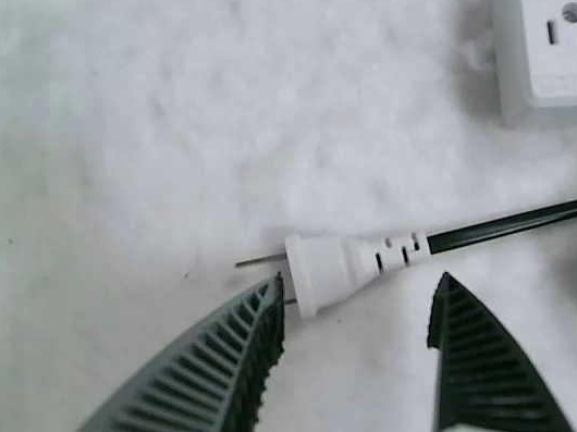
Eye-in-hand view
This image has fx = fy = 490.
Looking at this photo, what's the depth of pixel column 416, row 3? Answer in inches. 5.2 inches.
Quick sanity check: pixel column 481, row 195 more than 2.5 inches out from the camera? Yes or no? Yes.
distance from camera to pixel column 524, row 25? Answer in inches. 4.5 inches.
What's the straight distance from pixel column 524, row 25 over to pixel column 416, row 3? Answer in inches. 1.2 inches.
Which has the larger depth value, pixel column 508, row 47 or pixel column 50, row 8? Pixel column 50, row 8.
does the camera sit more than 6.8 inches from pixel column 489, row 243
Yes or no? No.
What distance separates pixel column 401, row 340 from the camera? Answer in inches. 4.9 inches.
